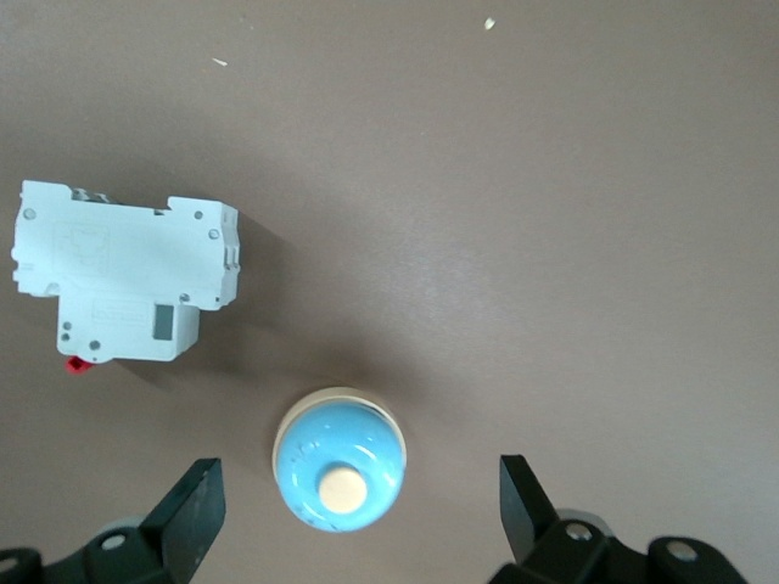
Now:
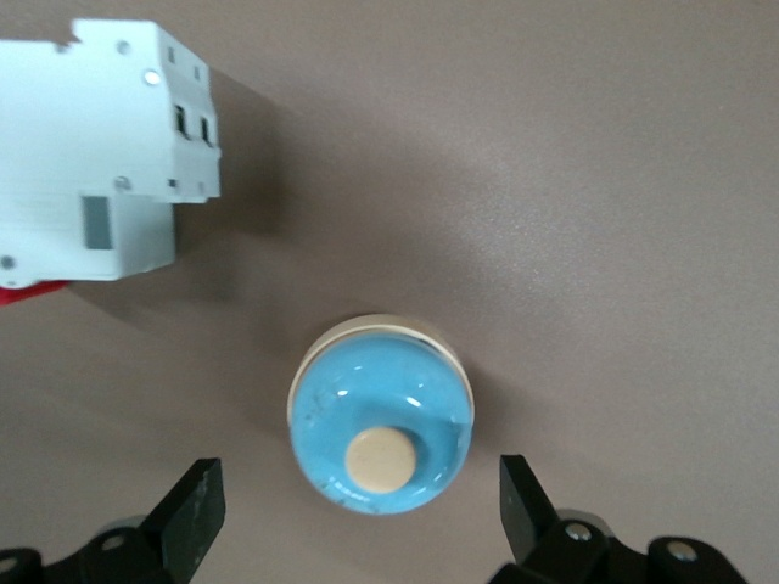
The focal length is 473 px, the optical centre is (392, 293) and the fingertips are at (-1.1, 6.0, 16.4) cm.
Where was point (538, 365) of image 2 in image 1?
[451, 427]
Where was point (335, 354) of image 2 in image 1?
[312, 416]
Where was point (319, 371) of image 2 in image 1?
[301, 428]
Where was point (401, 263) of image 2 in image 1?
[360, 352]
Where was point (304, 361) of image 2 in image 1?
[287, 419]
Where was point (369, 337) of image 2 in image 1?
[335, 404]
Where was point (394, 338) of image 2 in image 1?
[353, 406]
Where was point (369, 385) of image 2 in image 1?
[335, 438]
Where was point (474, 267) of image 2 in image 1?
[410, 357]
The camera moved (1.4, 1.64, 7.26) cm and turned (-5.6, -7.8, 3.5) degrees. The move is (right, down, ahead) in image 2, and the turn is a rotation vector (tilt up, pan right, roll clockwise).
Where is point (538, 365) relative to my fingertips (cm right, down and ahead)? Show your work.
Same point in image 1: (451, 427)
Lens distortion: small, but the parallax is too slight for a reliable depth
Estimated depth ≈ 16.9 cm
Right of the camera = (x − centre x) × depth / focal length = (538 − 392) × 16.9 / 473 = 5.2 cm
Down from the camera = (y − centre y) × depth / focal length = (365 − 293) × 16.9 / 473 = 2.6 cm
From the fingertips = (right, down, depth) − fingertips = (5.2, 2.6, 16.9) − (-1.1, 6.0, 16.4) = (6.3, -3.4, 0.5) cm
Between the fingers? no
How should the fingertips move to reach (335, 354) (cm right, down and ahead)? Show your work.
Same point in image 1: (312, 416)
Lens distortion: small
Without the rotation = (312, 416) rotated by (5.6, 7.8, -3.5) degrees = (384, 369)
Disparity in x = 384 − 335 = 49 px
Pixels from centre = 384 − 392 = -8 px
Depth = (focal length × move right − pixels from centre × move ahead) / disparity = (473 × 1.4 − (-8) × 7.26) / 49 = (662.2 − (-58.08)) / 49 = 720.28 / 49 = 14.7 cm
Right of the camera = (x − centre x) × depth / focal length = (335 − 392) × 14.7 / 473 = -1.8 cm
Down from the camera = (y − centre y) × depth / focal length = (354 − 293) × 14.7 / 473 = 1.9 cm
From the fingertips = (right, down, depth) − fingertips = (-1.8, 1.9, 14.7) − (-1.1, 6.0, 16.4) = (-0.7, -4.1, -1.7) cm
Between the fingers? no
